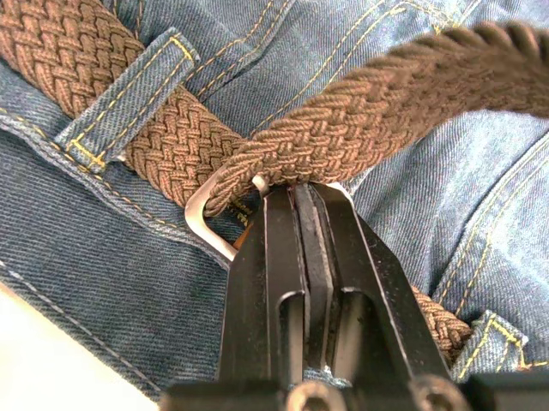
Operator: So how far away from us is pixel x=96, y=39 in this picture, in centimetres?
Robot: 10cm
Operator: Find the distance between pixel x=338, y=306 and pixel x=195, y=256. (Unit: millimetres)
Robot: 55mm
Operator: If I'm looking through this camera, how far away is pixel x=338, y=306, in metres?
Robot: 0.06m
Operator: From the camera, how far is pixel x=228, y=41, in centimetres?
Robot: 12cm
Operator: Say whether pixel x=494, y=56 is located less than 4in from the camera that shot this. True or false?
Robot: true
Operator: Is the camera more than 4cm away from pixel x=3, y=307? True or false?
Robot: true
